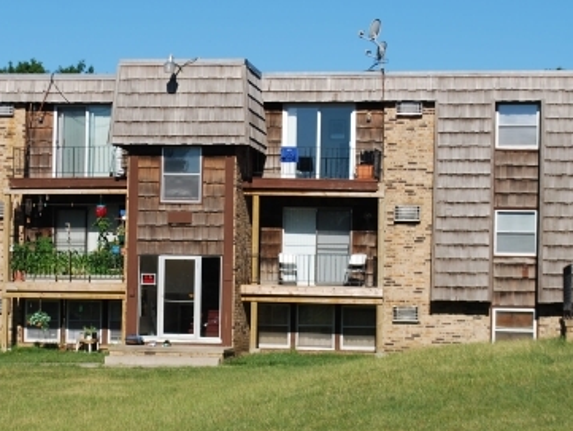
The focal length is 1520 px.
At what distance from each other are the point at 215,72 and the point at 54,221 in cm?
600

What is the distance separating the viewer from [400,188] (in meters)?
35.3

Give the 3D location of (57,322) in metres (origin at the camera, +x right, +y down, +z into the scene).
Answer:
(-5.52, 2.57, 36.55)

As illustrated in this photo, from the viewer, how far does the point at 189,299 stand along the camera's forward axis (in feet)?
112

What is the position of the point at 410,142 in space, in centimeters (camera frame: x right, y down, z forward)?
(285, -168, 3527)

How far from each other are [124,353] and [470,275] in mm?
8222

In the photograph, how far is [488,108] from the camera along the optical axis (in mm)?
34863

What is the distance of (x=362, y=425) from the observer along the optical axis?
18218 millimetres

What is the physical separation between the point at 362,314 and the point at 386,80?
217 inches

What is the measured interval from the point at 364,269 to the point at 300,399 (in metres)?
15.0

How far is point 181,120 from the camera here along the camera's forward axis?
110ft

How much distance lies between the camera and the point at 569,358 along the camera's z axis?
21386 millimetres

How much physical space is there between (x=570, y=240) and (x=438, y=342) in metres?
3.77

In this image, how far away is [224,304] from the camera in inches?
1335

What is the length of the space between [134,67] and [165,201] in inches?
120

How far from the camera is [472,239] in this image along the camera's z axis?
34788 millimetres

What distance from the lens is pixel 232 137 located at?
33.2 metres

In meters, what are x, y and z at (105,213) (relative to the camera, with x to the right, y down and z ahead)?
(-4.27, -0.04, 35.76)
